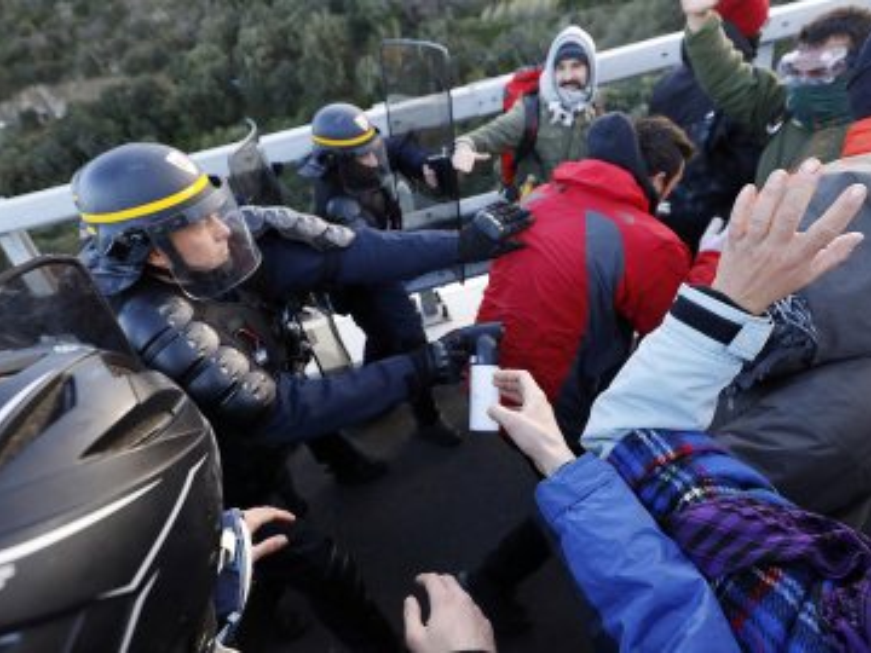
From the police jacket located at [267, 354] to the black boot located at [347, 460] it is 0.663m.
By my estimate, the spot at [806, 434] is 0.862m from the camera.
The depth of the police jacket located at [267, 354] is 1.287m.
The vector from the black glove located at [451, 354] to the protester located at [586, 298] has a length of 0.287m.
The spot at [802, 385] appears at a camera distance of 0.880m.
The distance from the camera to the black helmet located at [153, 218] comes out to 1.128m.
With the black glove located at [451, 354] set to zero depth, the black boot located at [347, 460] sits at 0.543m.
